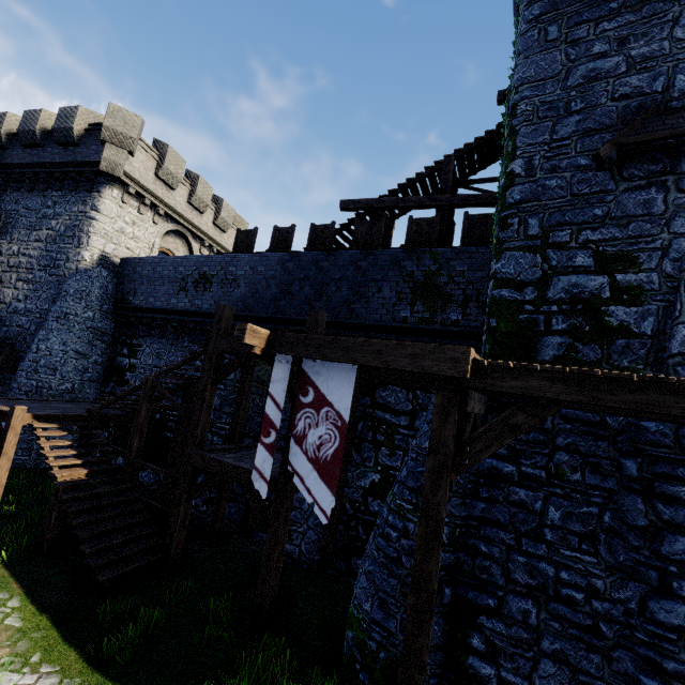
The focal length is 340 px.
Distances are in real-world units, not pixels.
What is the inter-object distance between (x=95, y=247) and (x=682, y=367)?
2097 cm

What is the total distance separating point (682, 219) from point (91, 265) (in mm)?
20693

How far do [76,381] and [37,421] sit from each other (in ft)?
19.5

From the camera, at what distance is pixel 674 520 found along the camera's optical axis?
5078mm

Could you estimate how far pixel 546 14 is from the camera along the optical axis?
8312mm

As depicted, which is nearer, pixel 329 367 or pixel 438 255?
pixel 329 367

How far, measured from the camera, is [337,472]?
578 cm

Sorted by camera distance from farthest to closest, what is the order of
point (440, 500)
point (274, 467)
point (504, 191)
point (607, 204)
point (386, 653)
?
point (274, 467), point (504, 191), point (607, 204), point (386, 653), point (440, 500)

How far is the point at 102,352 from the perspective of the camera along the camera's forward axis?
16.5 meters

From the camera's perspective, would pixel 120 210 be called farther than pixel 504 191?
Yes

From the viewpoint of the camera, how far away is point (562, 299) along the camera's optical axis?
6.91 m

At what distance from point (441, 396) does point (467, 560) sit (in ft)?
11.0

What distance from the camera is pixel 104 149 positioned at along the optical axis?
1602 cm

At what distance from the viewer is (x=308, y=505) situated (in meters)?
11.2

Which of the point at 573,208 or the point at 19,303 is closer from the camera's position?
the point at 573,208

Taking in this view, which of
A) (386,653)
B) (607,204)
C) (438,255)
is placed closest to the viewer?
(386,653)

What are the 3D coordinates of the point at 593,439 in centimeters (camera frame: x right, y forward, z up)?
(435, 594, -168)

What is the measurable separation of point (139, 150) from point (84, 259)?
20.4ft

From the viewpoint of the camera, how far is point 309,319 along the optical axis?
27.3ft

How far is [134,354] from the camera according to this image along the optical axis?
16.4 meters

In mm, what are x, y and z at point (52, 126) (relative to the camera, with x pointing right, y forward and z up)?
(-14119, 16703, 10518)

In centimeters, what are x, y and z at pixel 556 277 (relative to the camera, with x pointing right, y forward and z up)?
(440, 705, 133)

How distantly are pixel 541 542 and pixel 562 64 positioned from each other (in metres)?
10.1
